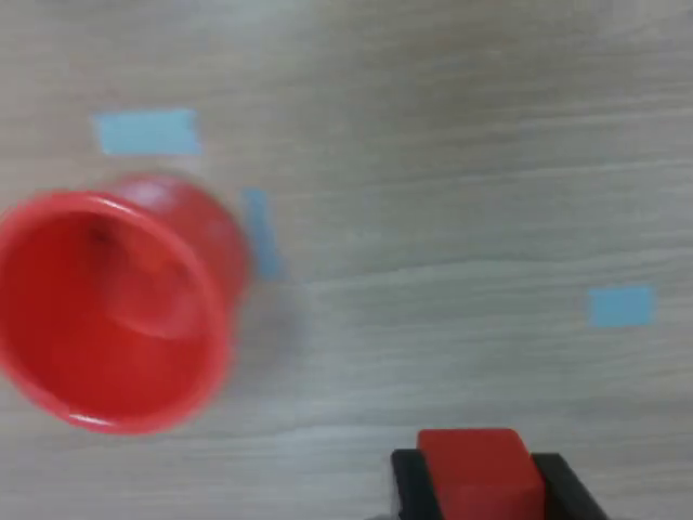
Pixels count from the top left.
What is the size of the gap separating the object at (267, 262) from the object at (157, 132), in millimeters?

25

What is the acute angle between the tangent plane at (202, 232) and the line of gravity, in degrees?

9

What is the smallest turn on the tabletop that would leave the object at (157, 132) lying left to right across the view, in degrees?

1

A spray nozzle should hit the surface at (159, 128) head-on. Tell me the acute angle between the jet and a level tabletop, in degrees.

90

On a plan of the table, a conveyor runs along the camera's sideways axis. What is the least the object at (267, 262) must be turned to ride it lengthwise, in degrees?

81

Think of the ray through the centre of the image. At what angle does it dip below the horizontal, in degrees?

69

